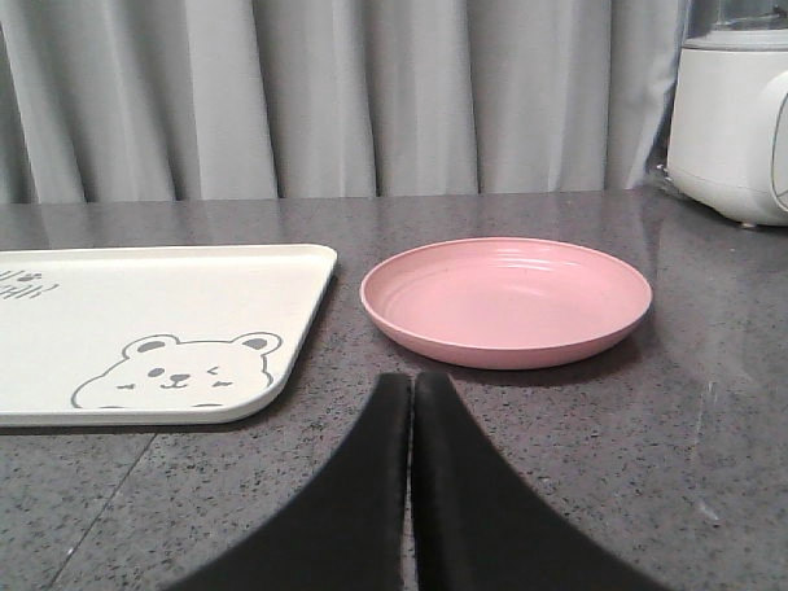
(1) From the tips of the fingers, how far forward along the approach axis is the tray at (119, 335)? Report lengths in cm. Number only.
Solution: 30.5
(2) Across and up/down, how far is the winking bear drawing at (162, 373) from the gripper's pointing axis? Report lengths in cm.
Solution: left by 15.3, down by 13.8
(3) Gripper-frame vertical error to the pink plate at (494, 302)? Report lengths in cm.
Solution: down by 12.9
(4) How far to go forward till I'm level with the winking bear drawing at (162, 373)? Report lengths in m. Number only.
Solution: 0.246
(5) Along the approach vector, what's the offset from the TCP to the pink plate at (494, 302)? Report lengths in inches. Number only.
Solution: 12.9
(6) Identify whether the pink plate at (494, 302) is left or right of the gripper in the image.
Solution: right
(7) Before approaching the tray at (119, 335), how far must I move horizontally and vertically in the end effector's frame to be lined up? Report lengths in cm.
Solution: left by 20.4, down by 14.1
